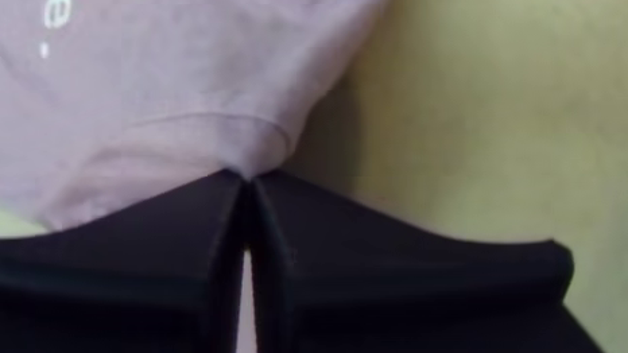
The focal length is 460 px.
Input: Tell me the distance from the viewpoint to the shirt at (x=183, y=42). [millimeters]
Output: The camera is 167mm from the shirt at (x=183, y=42).
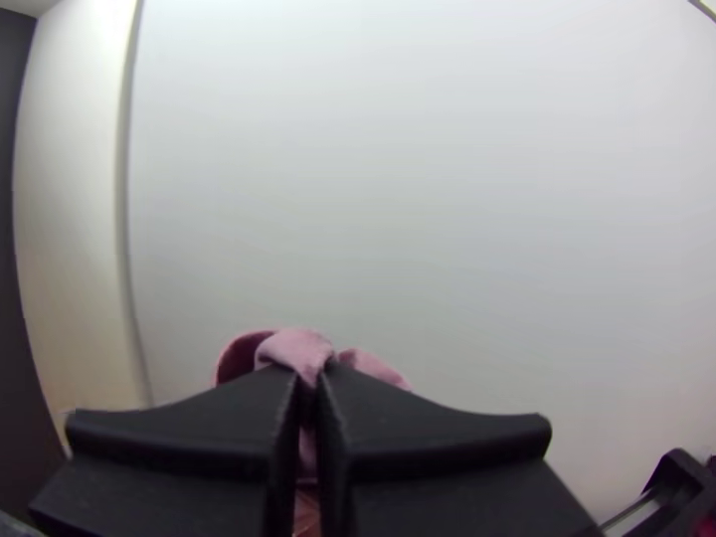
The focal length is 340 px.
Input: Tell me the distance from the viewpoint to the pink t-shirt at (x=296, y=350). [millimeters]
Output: The camera is 95mm from the pink t-shirt at (x=296, y=350).
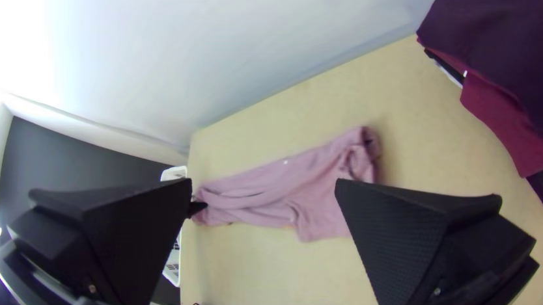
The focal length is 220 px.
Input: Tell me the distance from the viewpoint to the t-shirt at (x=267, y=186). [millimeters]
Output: The camera is 498mm from the t-shirt at (x=267, y=186).
